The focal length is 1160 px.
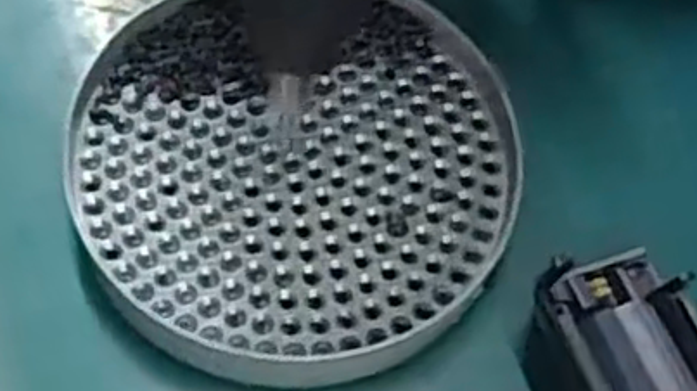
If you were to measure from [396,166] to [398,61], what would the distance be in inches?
1.29

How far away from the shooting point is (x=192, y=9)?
0.315 metres

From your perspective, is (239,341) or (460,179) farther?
(460,179)

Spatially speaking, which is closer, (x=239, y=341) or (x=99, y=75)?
(x=239, y=341)

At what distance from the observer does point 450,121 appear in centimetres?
31.1

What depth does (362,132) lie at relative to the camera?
1.008 ft

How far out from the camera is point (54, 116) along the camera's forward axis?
1.027ft

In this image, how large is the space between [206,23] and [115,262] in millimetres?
74

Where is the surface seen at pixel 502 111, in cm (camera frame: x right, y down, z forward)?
(4.1, -2.3, 31.3)

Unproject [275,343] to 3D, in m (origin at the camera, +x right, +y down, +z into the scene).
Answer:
(-0.017, 0.035, 0.277)

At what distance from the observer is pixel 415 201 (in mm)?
299

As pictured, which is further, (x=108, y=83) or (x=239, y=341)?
(x=108, y=83)

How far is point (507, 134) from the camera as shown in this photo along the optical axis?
31.1 centimetres

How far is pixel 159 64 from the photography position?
309mm

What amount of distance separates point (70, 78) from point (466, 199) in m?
0.115

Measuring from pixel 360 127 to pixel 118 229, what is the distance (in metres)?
0.069

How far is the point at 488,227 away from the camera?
297mm

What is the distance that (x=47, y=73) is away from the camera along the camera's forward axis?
1.049 feet

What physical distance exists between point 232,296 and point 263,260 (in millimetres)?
12

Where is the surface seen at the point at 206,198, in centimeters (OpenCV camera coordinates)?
(-3.6, 0.1, 29.4)

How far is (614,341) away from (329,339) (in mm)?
71
